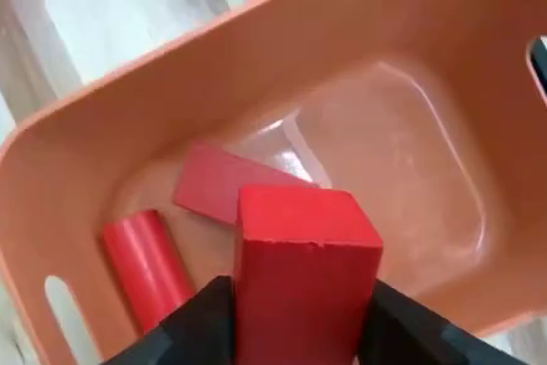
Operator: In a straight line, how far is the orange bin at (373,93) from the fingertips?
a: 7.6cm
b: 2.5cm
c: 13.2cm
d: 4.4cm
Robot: c
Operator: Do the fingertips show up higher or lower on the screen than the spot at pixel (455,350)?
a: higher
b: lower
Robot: a
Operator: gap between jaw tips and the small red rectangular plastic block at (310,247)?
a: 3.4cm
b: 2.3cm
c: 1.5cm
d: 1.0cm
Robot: a
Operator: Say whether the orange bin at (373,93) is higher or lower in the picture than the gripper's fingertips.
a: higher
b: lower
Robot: a
